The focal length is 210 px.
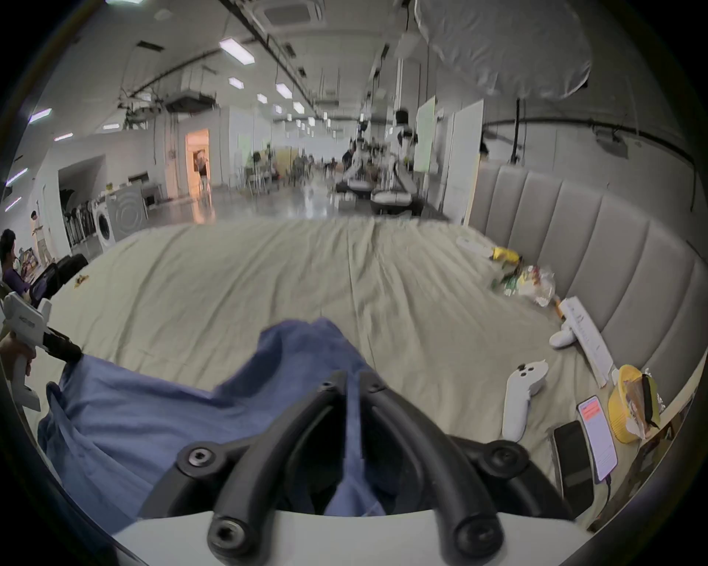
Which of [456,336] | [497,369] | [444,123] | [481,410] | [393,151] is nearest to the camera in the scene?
[481,410]

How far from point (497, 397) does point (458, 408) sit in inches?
2.67

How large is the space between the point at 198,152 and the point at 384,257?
784.1 cm

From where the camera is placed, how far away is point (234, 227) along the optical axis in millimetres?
761

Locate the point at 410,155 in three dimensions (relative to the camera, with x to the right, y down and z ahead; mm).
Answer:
(747, -1692, 2372)

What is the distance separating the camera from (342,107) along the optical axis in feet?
17.393

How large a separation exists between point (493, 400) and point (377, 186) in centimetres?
434.9

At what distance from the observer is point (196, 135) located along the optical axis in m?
4.358

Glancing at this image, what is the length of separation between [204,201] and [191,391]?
230.57 inches

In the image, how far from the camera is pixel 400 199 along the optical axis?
253.1 cm

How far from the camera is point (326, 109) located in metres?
5.301

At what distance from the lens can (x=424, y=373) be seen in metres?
0.261

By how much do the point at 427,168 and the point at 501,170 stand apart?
2.906m

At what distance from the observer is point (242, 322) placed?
0.318 meters

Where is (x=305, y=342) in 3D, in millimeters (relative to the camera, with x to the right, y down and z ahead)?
(-66, 79, 269)

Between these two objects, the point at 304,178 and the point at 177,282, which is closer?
the point at 177,282

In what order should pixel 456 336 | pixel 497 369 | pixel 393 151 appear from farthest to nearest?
pixel 393 151
pixel 456 336
pixel 497 369

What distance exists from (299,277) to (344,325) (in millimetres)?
173

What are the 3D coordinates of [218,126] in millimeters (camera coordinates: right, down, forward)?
(-4297, -4936, 4427)

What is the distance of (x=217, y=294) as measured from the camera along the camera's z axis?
1.232 feet

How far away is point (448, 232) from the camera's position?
2.589ft

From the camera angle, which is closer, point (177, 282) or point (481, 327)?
point (481, 327)

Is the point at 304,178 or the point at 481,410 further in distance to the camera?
the point at 304,178
